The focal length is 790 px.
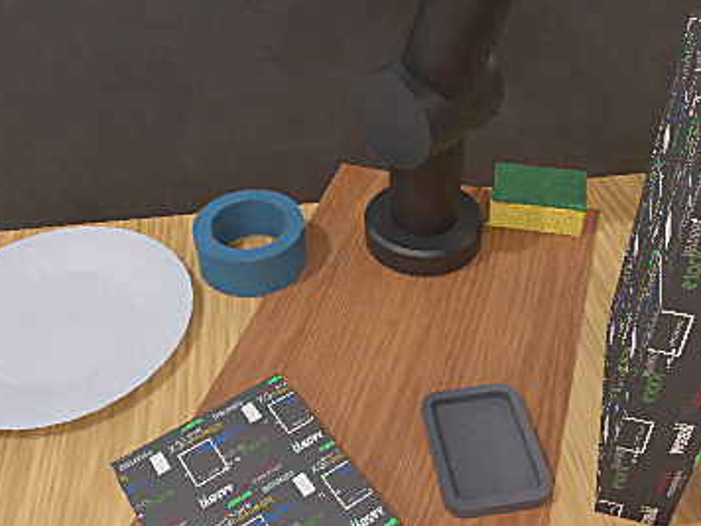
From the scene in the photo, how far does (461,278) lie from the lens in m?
0.792

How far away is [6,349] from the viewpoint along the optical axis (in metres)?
0.738

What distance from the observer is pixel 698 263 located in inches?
16.78

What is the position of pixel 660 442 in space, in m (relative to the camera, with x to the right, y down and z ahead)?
(0.207, 0.119, 0.532)

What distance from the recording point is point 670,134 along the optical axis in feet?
1.755

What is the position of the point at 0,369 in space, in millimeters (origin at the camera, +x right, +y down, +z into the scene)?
(-317, 96, 721)

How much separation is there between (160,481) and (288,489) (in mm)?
99

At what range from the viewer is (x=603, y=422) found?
644 mm

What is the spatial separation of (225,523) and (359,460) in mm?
119

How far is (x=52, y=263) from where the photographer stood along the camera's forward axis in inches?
32.20

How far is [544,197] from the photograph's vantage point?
0.818 m

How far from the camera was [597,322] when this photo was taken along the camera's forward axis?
0.747 meters

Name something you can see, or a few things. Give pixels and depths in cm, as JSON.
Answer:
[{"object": "box", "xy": [700, 259], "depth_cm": 42.4}, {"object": "plate", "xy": [52, 328], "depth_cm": 75.7}]

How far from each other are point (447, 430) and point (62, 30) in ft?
2.133

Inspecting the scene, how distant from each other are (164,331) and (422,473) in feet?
0.892
